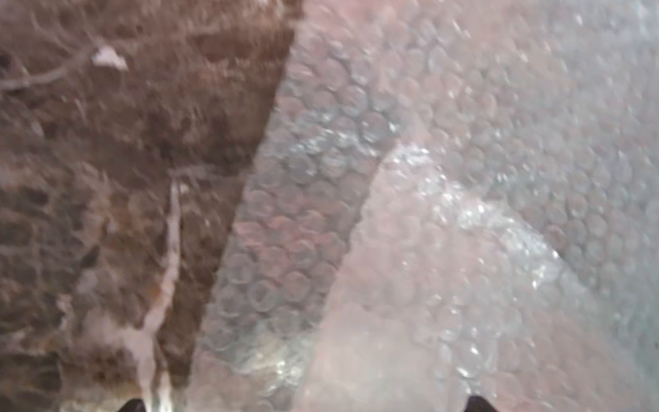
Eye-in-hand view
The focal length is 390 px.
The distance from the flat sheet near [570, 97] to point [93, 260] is 0.203m.
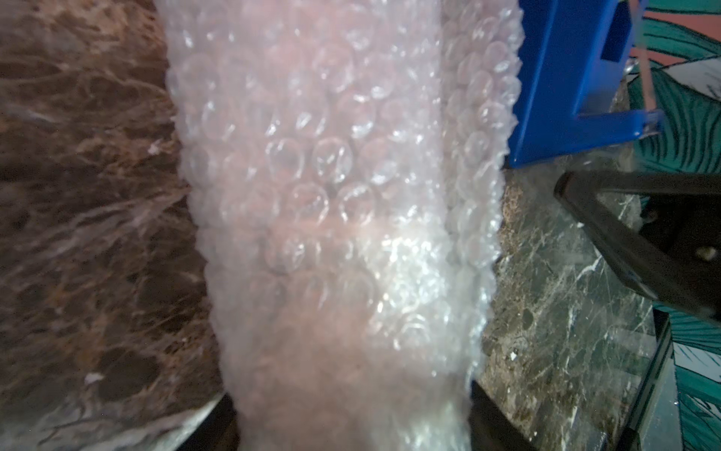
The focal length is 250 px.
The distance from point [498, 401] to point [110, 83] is 0.155m.
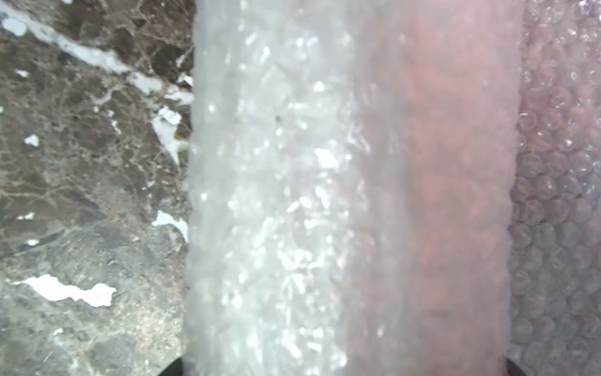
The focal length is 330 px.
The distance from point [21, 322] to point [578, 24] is 0.247m.
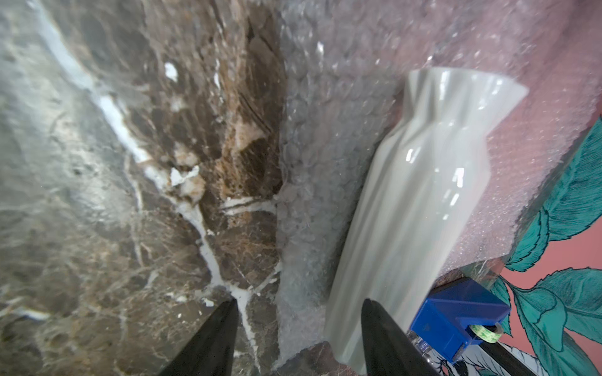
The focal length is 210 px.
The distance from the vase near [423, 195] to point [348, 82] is 0.067m.
